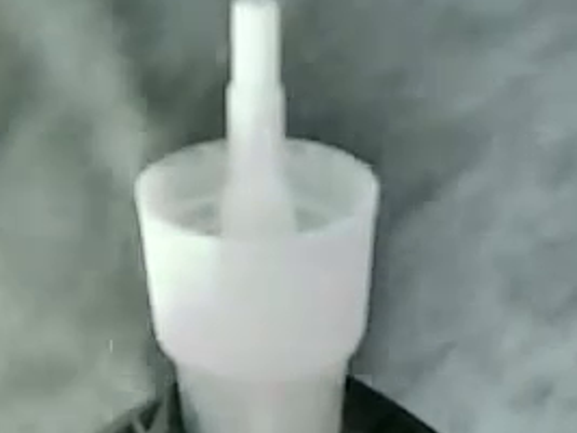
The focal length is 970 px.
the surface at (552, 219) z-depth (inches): 4
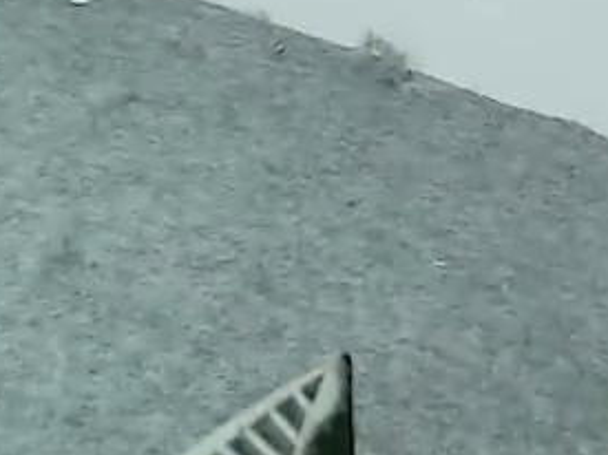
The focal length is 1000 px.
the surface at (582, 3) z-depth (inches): 20
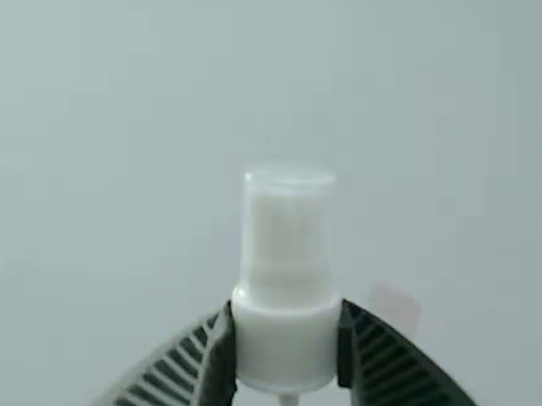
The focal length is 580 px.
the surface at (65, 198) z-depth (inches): 21
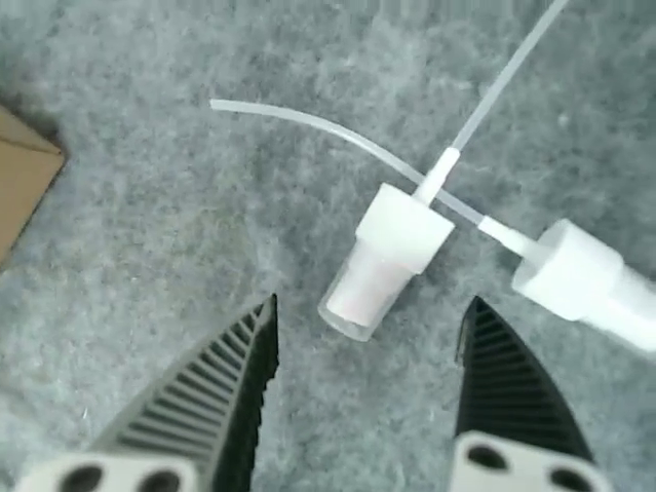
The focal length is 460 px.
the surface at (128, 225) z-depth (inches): 6
